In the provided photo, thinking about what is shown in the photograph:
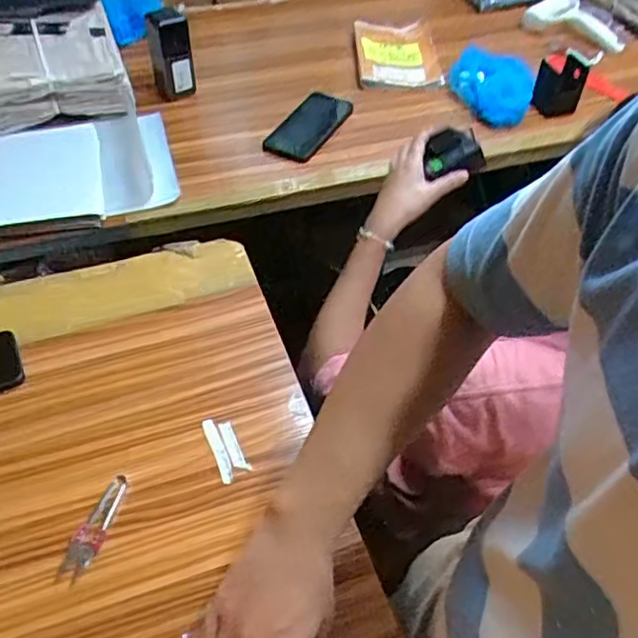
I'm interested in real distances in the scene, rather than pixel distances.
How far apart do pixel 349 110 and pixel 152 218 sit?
1.237 ft

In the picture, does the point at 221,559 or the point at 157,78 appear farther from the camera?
the point at 157,78

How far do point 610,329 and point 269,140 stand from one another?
782 mm

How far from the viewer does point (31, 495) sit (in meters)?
0.621

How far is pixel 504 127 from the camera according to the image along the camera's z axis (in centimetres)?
104.6

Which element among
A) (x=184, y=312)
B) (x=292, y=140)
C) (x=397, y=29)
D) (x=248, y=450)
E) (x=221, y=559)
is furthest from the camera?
(x=397, y=29)

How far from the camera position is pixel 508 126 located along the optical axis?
1047mm

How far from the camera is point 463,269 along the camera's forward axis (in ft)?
1.511

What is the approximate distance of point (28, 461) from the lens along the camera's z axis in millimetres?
644

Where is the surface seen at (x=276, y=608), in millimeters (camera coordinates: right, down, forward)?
(-31, 210, 472)

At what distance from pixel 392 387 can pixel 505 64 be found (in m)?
0.812

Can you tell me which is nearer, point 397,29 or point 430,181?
point 430,181

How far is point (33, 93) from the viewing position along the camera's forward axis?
0.955m

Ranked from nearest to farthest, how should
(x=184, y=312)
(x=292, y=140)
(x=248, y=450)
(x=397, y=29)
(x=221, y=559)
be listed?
(x=221, y=559) → (x=248, y=450) → (x=184, y=312) → (x=292, y=140) → (x=397, y=29)

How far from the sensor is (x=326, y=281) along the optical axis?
1.102 meters

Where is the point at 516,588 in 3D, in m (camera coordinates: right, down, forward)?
(0.116, 0.159, 0.381)

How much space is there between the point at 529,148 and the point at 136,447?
76.6cm

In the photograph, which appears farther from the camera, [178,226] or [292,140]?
[292,140]

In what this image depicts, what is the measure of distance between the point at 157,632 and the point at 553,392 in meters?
0.428

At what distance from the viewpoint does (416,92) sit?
1.095 meters

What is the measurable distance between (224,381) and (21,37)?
674 mm

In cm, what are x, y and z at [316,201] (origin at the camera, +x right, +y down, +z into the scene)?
(-0.4, -17.7, 97.5)

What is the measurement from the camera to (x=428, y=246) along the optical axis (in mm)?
1103
